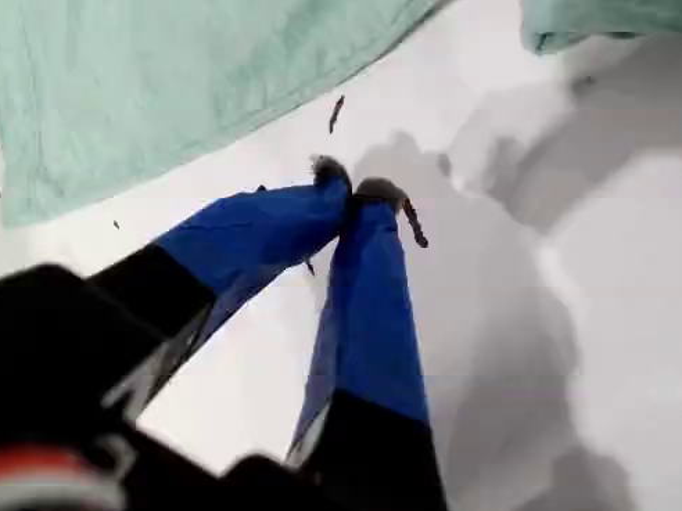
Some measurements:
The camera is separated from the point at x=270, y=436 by twenty-three centimetres.
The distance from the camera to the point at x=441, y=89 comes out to nineteen centimetres.
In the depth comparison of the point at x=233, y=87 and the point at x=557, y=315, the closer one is the point at x=557, y=315.
